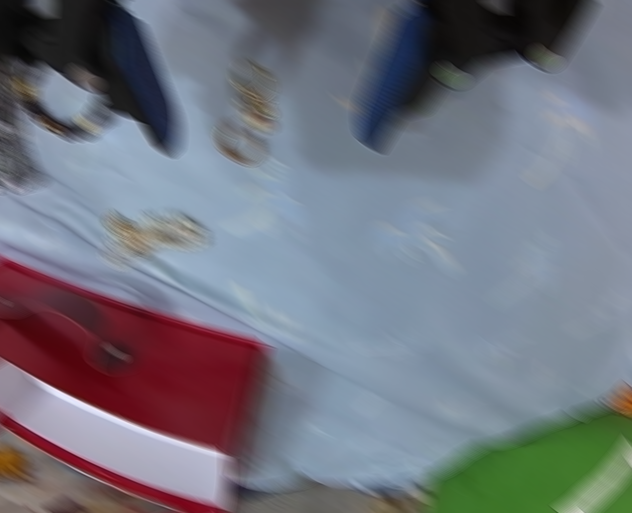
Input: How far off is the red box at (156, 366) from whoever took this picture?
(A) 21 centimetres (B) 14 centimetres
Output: (A)
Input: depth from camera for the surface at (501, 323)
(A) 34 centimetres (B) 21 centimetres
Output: (B)
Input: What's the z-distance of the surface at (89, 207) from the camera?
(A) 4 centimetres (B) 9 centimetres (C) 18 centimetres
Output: (C)
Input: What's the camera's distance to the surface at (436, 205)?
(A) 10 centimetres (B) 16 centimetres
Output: (B)
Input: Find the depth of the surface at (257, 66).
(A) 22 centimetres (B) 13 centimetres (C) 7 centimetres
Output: (B)
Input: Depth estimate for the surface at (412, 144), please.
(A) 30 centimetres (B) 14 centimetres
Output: (B)
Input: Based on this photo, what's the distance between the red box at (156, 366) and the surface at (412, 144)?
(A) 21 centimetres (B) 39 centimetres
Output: (A)
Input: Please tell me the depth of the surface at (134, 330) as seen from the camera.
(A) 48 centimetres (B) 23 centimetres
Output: (B)
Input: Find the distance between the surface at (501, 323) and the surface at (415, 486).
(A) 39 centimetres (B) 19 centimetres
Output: (A)
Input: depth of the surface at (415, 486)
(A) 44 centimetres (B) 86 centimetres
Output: (A)
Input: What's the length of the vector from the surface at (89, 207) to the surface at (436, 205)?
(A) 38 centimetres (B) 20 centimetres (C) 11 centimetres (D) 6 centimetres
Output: (B)
